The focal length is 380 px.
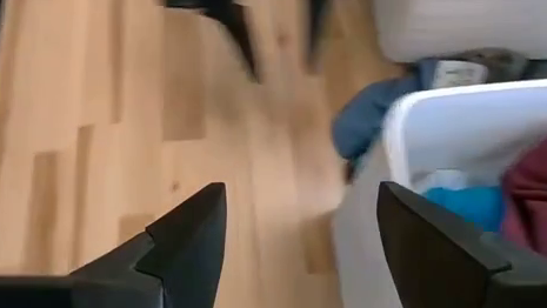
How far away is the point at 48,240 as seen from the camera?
0.36 m

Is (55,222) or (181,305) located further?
(55,222)

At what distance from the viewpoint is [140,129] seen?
1.308 feet

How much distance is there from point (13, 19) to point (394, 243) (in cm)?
50.6

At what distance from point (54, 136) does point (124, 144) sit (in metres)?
0.07

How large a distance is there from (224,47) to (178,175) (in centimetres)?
15.9

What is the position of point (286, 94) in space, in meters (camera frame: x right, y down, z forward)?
(0.014, -0.066, 0.424)

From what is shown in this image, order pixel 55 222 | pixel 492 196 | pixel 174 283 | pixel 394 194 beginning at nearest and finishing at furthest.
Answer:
pixel 174 283, pixel 394 194, pixel 492 196, pixel 55 222

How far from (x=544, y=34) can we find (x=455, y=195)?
0.26 m

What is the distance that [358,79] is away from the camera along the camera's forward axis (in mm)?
438

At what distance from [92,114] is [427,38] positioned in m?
0.37

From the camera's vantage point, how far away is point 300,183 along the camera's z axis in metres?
0.40

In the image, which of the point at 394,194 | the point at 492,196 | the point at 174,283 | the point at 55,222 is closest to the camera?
the point at 174,283

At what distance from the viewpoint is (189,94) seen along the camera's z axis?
1.363ft

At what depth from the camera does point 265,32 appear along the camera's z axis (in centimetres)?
44.7

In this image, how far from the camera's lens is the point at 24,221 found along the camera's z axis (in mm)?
361

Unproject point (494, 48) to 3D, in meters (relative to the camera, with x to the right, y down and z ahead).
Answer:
(0.245, -0.117, 0.423)

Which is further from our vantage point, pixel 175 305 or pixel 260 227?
pixel 260 227

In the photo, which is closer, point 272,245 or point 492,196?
point 492,196

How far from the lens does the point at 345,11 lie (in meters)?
0.47

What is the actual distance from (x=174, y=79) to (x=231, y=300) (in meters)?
0.24

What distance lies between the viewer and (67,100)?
402mm

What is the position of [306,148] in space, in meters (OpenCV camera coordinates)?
(0.034, -0.006, 0.407)
